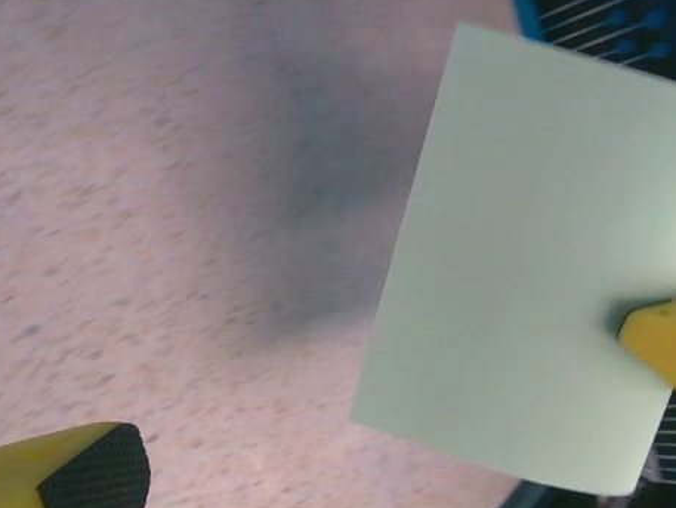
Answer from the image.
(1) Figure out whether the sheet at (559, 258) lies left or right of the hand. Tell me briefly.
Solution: Relative to my fingers, the sheet at (559, 258) is on my right.
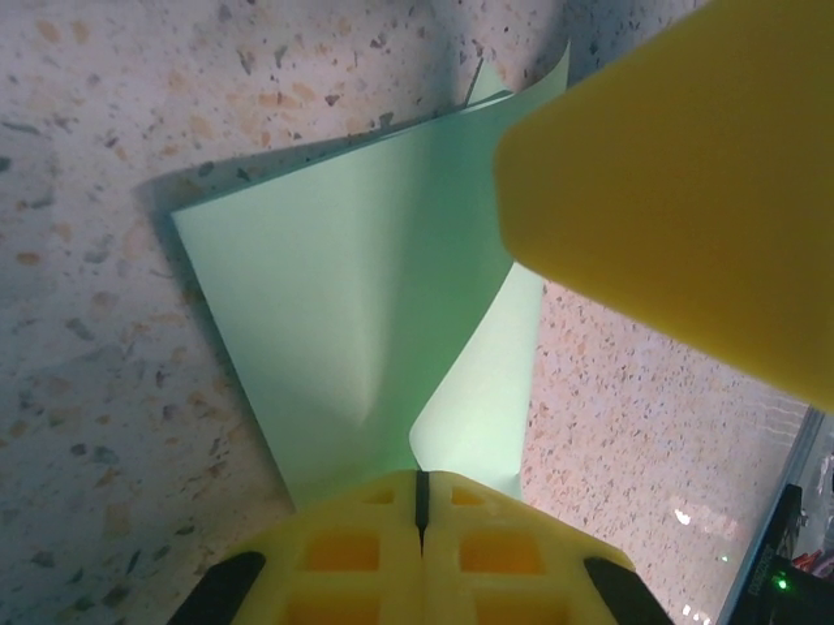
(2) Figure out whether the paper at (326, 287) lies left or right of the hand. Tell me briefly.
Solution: Relative to my fingers, the paper at (326, 287) is on my left.
